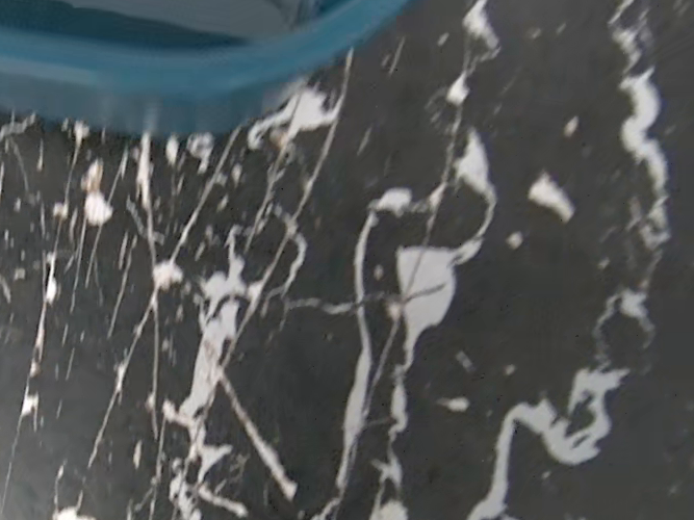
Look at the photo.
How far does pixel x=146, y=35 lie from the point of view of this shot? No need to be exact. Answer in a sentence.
Pixel x=146, y=35 sits 0.17m from the camera.
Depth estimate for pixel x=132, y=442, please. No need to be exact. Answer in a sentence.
Looking through the camera, pixel x=132, y=442 is about 0.16m away.
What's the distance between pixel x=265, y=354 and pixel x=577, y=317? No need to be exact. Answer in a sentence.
A straight line from pixel x=265, y=354 to pixel x=577, y=317 would be 0.07m long.
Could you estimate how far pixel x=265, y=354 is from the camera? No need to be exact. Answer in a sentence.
Looking through the camera, pixel x=265, y=354 is about 0.17m away.
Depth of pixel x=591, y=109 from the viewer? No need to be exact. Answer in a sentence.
Measured from the camera, pixel x=591, y=109 is 0.20m away.
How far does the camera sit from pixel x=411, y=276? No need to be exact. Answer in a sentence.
Relative to the camera, pixel x=411, y=276 sits at a depth of 0.18m.
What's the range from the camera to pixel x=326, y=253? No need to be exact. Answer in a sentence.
Measured from the camera, pixel x=326, y=253 is 0.18m away.
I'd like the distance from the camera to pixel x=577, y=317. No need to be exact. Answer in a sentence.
Relative to the camera, pixel x=577, y=317 sits at a depth of 0.19m.
